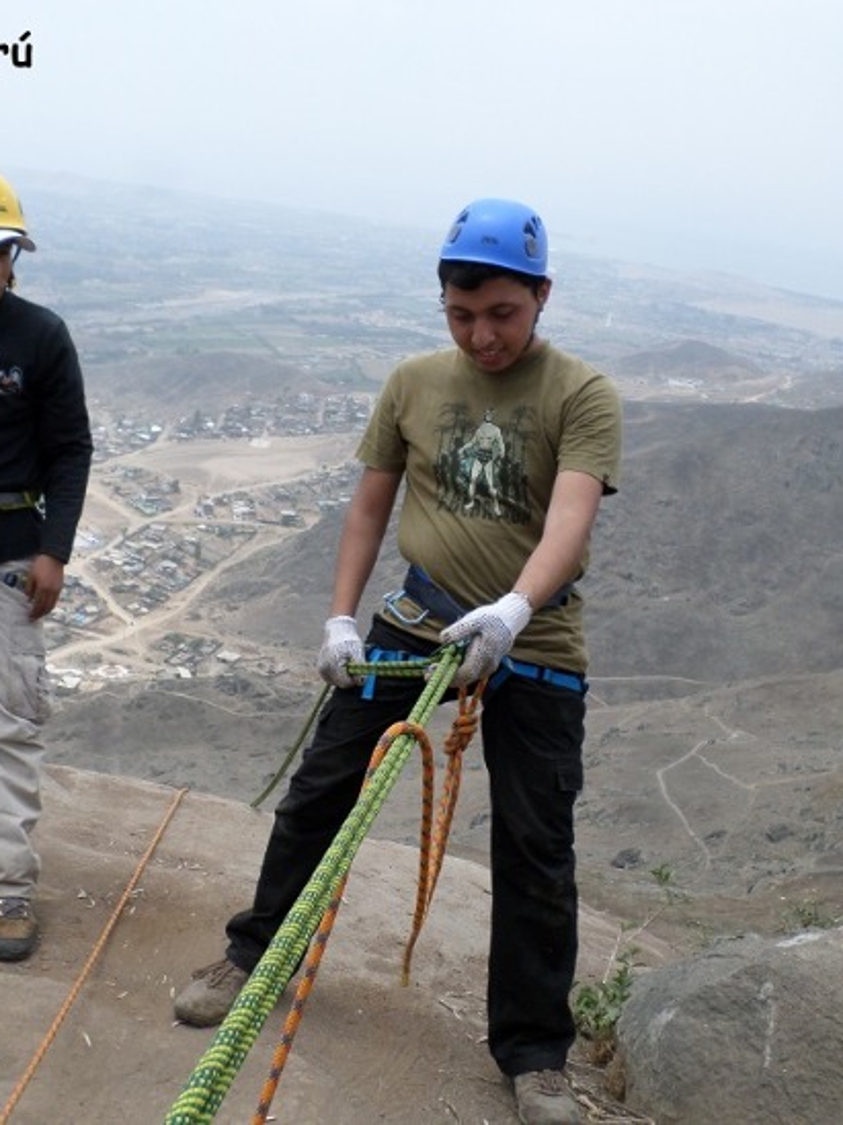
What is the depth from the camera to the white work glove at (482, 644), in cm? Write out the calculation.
Edges: (442, 641), (529, 600)
Real size across the view: about 17.4 cm
Size in pixels = sqrt((529 - 442)^2 + (641 - 600)^2) = 96 px
Focal length: about 1080 px
Depth = focal length * real size / size in pixels = 1080 * 17.4 / 96 = 195.8 cm
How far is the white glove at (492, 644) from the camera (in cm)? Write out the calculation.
Edges: (441, 641), (529, 601)
Real size across the view: about 17.5 cm
Size in pixels = sqrt((529 - 441)^2 + (641 - 601)^2) = 97 px
Depth = focal length * real size / size in pixels = 1080 * 17.5 / 97 = 194.8 cm
